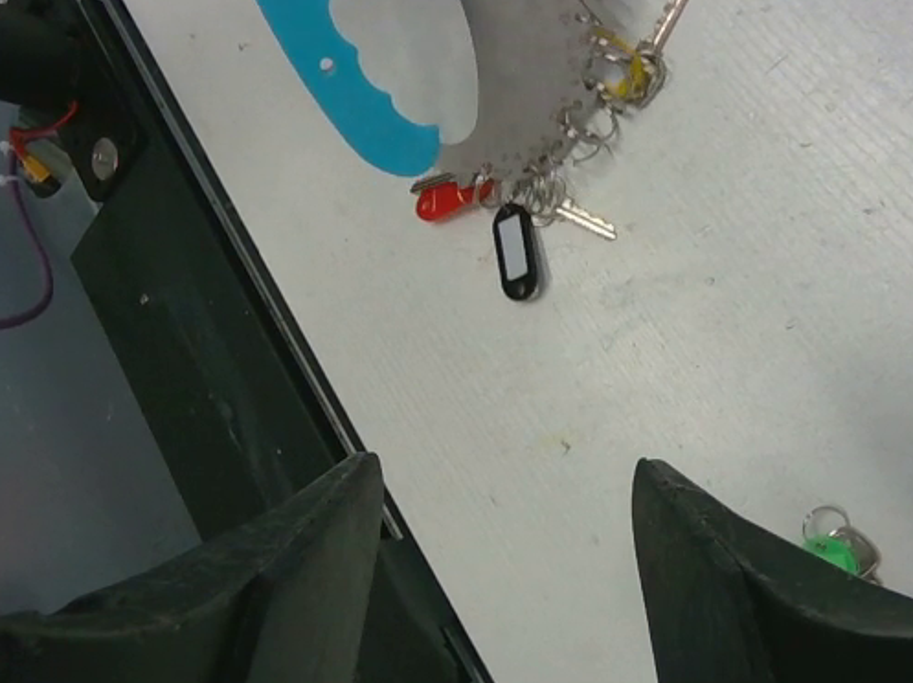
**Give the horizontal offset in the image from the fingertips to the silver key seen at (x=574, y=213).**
Right: 2.8 cm

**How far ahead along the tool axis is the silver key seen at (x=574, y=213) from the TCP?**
19.6 cm

